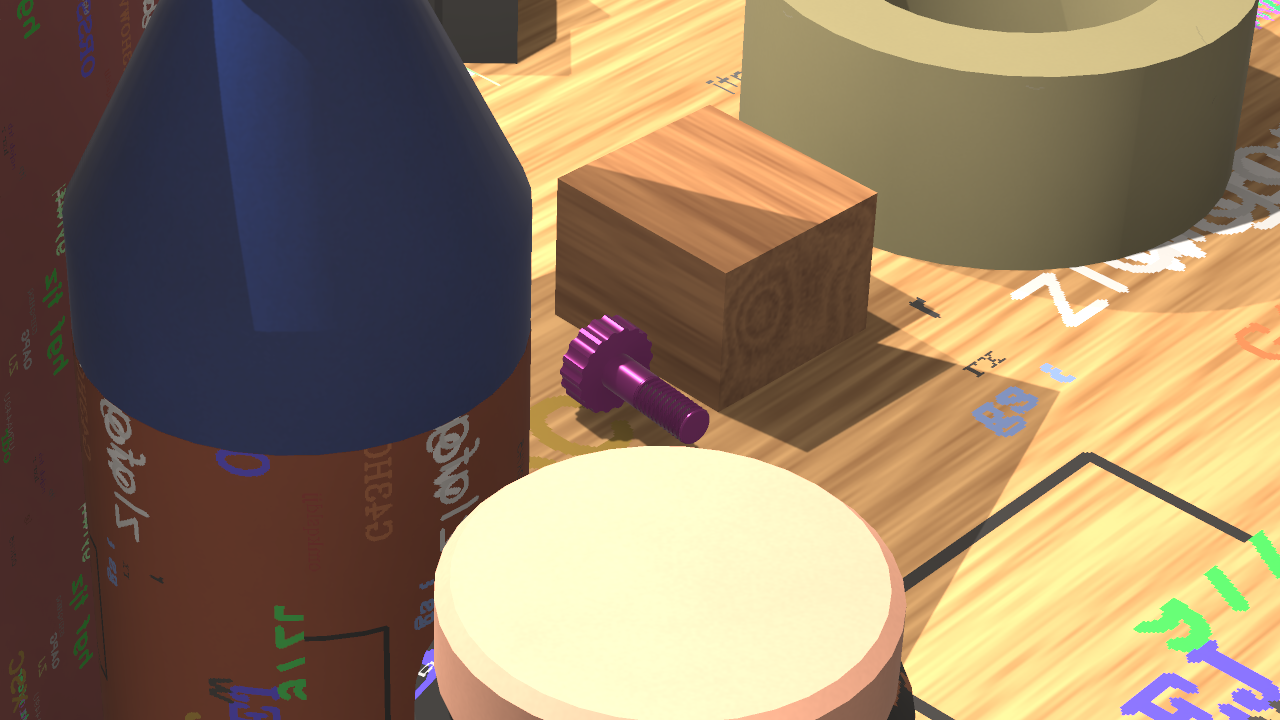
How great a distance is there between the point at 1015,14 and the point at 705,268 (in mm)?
165

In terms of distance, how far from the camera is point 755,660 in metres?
0.391

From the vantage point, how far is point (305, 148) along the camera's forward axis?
0.416m

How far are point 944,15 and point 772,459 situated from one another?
17.1 centimetres

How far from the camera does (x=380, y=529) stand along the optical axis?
1.449 ft

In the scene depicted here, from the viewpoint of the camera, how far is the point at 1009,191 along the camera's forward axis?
0.685 metres

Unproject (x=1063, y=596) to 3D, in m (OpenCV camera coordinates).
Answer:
(0.079, 0.044, 0.605)

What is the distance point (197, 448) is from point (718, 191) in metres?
0.240

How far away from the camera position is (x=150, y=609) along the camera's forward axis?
0.455m

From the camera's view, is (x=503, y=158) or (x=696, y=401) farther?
(x=696, y=401)

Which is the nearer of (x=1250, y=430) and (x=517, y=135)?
(x=1250, y=430)

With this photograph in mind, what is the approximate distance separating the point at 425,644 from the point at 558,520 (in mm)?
53

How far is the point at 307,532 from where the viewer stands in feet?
1.439

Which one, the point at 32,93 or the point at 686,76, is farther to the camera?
the point at 686,76

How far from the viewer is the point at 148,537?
0.448 m

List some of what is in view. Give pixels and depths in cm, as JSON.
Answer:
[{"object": "bolt", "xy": [626, 375], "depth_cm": 63.8}]

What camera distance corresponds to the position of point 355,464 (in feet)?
1.423

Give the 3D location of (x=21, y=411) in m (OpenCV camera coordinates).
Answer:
(-0.093, 0.008, 0.486)
